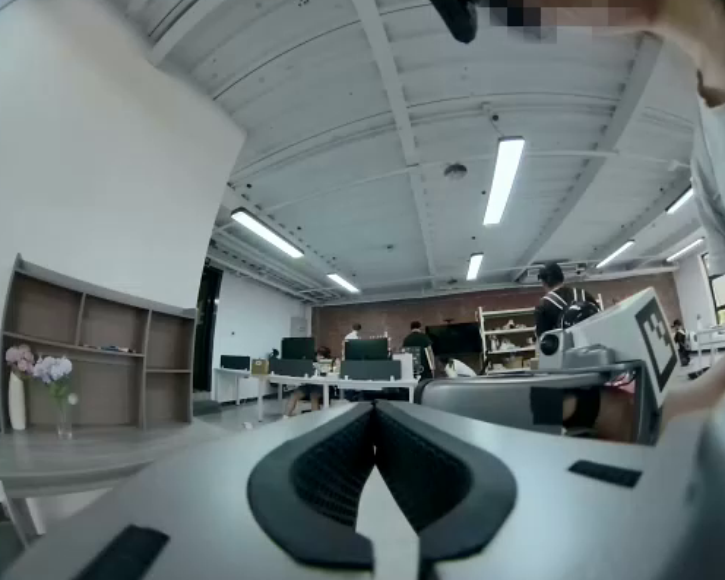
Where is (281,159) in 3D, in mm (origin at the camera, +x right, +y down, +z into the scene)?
(-800, -1279, 1951)

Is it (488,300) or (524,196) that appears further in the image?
(488,300)

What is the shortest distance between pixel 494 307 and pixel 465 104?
438.8cm

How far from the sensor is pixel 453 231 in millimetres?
3171

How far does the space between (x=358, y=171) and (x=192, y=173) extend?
151.4 centimetres

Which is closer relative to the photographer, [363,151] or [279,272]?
[363,151]

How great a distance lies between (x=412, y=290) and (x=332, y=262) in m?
1.99

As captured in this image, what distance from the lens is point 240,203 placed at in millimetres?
2420

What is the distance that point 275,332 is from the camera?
4.98 metres

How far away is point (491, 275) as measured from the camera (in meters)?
4.55

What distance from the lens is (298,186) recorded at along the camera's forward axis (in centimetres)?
231.9

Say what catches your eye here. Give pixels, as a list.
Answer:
- flowers (40,367)

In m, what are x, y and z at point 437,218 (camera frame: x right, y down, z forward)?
(1.028, -1.000, 2.877)

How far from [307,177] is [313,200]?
0.38m

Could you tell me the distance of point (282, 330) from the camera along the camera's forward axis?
203.58 inches

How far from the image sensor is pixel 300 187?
92.17 inches

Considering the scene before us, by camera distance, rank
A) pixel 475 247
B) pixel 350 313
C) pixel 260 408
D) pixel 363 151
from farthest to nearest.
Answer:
pixel 350 313
pixel 475 247
pixel 260 408
pixel 363 151

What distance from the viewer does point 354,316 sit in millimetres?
5228
